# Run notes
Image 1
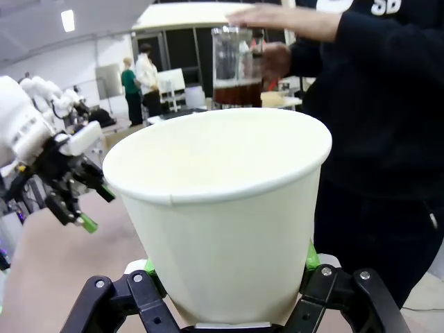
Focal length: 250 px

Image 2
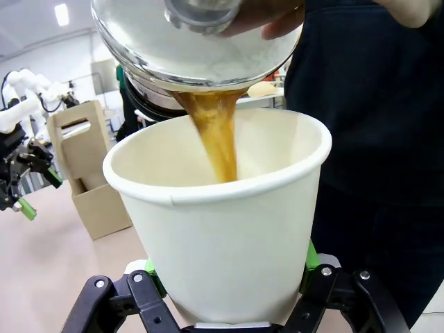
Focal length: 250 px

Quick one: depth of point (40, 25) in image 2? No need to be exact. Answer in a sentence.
Along the camera's viewing axis, point (40, 25) in image 2 is 3.5 meters out.
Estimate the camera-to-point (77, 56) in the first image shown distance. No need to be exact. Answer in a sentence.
Along the camera's viewing axis, point (77, 56) in the first image shown is 5.0 meters out.
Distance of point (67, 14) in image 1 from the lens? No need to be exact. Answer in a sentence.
Point (67, 14) in image 1 appears at a camera distance of 3.3 meters.
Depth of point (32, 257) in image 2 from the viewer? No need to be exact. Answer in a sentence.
The estimated depth of point (32, 257) in image 2 from the camera is 0.4 meters.
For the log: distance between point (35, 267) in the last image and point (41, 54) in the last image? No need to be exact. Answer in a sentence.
Point (41, 54) in the last image lies at a distance from point (35, 267) in the last image of about 6.4 meters.
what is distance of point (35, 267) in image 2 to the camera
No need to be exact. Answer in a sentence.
Point (35, 267) in image 2 is at a depth of 0.3 meters.
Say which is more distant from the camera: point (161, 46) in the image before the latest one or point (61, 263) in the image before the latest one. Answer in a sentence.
Of the pair point (161, 46) in the image before the latest one and point (61, 263) in the image before the latest one, the one farther out is point (161, 46) in the image before the latest one.
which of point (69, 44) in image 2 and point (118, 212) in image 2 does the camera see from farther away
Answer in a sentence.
Measured from the camera, the farther of point (69, 44) in image 2 and point (118, 212) in image 2 is point (69, 44) in image 2.
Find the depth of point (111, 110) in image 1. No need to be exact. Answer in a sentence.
Point (111, 110) in image 1 lies at roughly 5.8 meters from the camera.
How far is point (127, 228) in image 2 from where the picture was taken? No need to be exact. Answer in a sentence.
In camera coordinates, point (127, 228) in image 2 has a depth of 0.4 meters.
